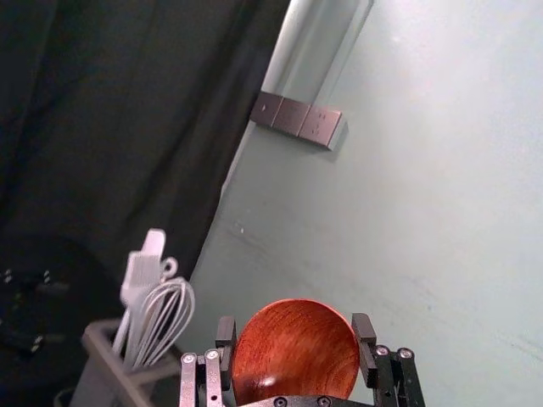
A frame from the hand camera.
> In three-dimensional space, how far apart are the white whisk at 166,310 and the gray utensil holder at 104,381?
7.8 cm
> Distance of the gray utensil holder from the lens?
29.7 cm
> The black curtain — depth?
78.2 cm
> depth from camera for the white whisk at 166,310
33.2 cm
